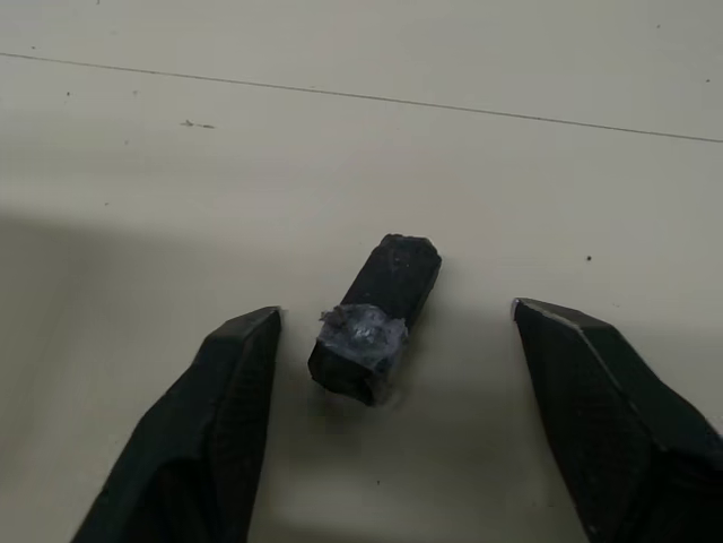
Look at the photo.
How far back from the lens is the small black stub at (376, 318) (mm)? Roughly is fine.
86 mm

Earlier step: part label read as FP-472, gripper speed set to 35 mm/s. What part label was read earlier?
FP-472

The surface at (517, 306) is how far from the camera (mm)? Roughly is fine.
100 mm

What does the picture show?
A short dark stub with a cloudy, translucent patch near one end lies on a pale surface between two dark gripper fingers.

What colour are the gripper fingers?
Black

